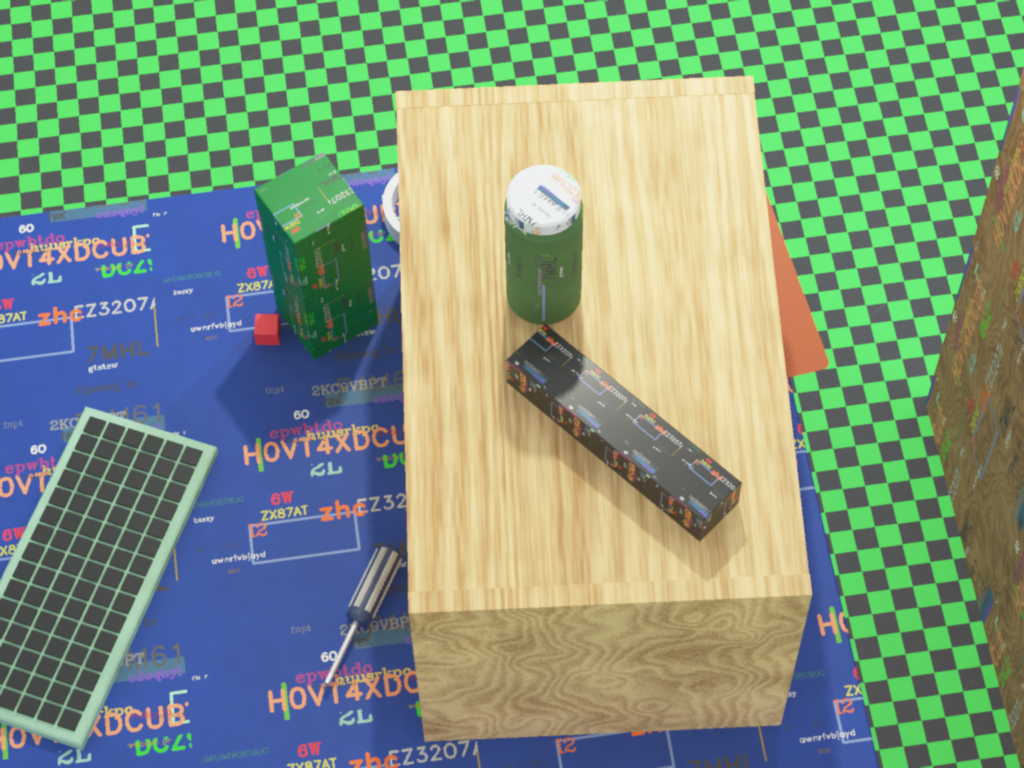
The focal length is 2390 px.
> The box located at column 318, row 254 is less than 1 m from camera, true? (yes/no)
No.
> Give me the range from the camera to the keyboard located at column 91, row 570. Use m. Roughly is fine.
2.1 m.
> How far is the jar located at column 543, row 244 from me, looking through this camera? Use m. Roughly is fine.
1.8 m.
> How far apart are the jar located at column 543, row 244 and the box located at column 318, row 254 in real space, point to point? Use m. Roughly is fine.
0.3 m.
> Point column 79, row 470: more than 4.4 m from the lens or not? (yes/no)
No.
